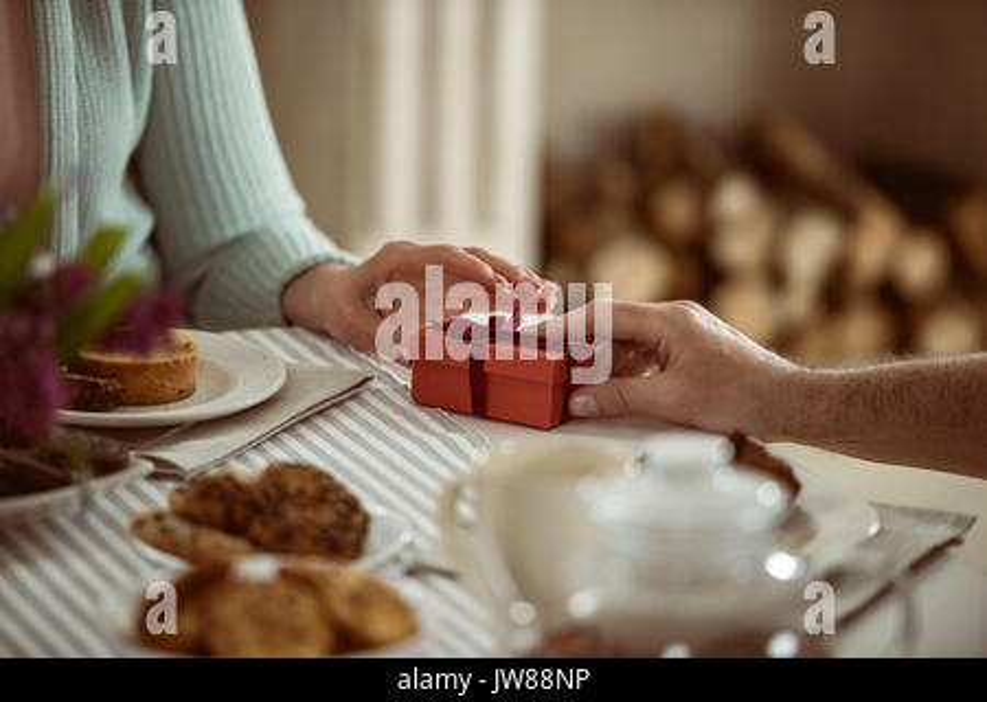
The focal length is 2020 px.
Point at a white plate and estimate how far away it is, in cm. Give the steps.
Location: (371, 558)
Opposite edges: (145, 558), (411, 536)
Apparent size = √((411 - 145)² + (558 - 536)²) = 267 px
Physical size ≈ 13.4 cm
Distance = focal length · physical size / apparent size = 2020 · 13.4 / 267 = 101.4 cm
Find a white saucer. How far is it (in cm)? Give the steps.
Location: (213, 387)
Opposite edges: (62, 422), (279, 360)
Apparent size = √((279 - 62)² + (422 - 360)²) = 226 px
Physical size ≈ 14.4 cm
Distance = focal length · physical size / apparent size = 2020 · 14.4 / 226 = 128.7 cm
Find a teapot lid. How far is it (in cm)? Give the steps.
Location: (691, 492)
Opposite edges: (602, 490), (786, 494)
Apparent size = √((786 - 602)² + (494 - 490)²) = 184 px
Physical size ≈ 8.1 cm
Distance = focal length · physical size / apparent size = 2020 · 8.1 / 184 = 88.9 cm
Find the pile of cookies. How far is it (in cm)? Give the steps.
Location: (279, 610)
Opposite edges: (139, 613), (411, 610)
Apparent size = √((411 - 139)² + (613 - 610)²) = 272 px
Physical size ≈ 12.2 cm
Distance = focal length · physical size / apparent size = 2020 · 12.2 / 272 = 90.6 cm
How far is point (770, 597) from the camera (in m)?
0.943
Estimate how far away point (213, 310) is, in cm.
166.8
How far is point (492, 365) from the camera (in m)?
1.242
